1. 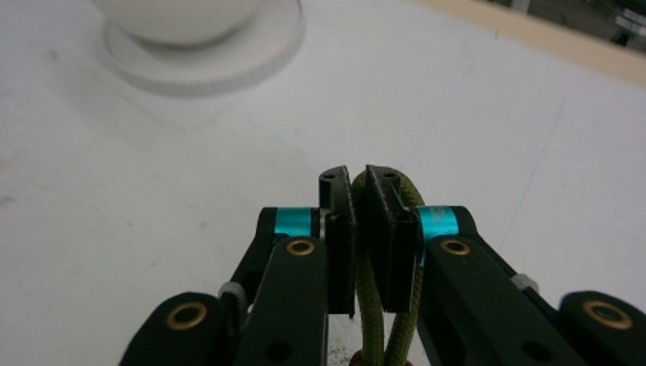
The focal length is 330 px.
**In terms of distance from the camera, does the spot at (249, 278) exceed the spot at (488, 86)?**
no

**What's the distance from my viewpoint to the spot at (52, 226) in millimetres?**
192

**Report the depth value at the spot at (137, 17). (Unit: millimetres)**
212

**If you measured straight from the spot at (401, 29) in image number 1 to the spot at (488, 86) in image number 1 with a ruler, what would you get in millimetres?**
92

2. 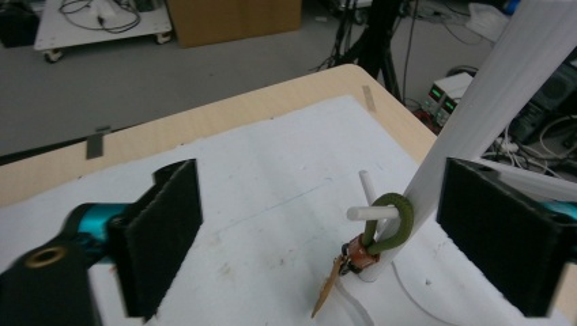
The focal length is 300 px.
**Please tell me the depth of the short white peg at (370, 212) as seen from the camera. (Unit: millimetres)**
150

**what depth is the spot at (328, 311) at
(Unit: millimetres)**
268

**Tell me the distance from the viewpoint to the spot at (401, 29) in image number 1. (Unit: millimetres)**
293

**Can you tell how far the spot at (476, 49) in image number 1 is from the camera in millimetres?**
278

